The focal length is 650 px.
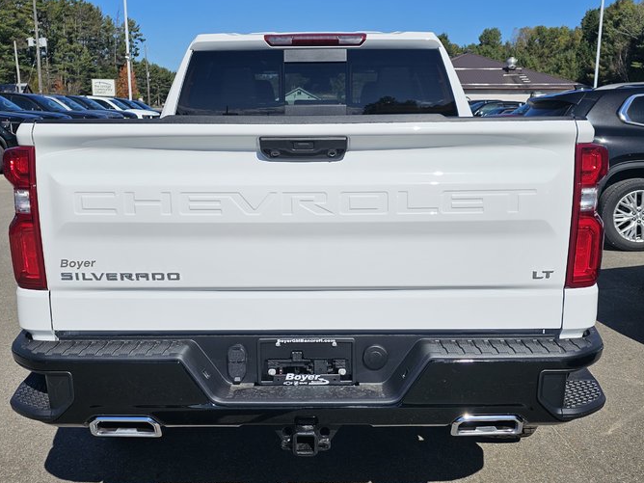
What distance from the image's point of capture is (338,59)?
377 centimetres

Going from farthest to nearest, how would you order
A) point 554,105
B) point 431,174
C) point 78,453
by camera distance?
point 554,105 → point 78,453 → point 431,174

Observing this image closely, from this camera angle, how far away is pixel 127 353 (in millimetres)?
2385

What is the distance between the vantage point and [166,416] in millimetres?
2494

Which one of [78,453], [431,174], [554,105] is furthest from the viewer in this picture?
[554,105]

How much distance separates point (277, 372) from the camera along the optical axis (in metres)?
2.51

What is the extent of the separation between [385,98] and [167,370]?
2.19m

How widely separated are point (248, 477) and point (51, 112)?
1798 centimetres

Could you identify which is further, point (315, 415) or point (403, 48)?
point (403, 48)

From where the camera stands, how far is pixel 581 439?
11.5 feet

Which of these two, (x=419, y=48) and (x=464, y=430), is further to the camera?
(x=419, y=48)

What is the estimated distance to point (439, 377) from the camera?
2398 millimetres

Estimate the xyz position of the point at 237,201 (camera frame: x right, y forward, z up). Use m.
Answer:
(-0.31, 2.36, 0.15)

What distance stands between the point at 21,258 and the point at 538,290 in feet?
6.38

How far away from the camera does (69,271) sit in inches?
95.1

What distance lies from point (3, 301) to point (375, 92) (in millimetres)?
4064

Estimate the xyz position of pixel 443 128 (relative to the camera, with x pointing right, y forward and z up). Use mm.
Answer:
(441, 2352, 408)

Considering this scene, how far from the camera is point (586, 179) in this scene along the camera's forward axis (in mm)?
2432

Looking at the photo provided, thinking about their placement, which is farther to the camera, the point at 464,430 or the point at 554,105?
the point at 554,105

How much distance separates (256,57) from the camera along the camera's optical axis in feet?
12.4

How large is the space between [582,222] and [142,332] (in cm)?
171

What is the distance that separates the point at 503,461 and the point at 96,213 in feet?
7.63

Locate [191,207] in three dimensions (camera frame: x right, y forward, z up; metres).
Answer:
(-0.48, 2.36, 0.12)
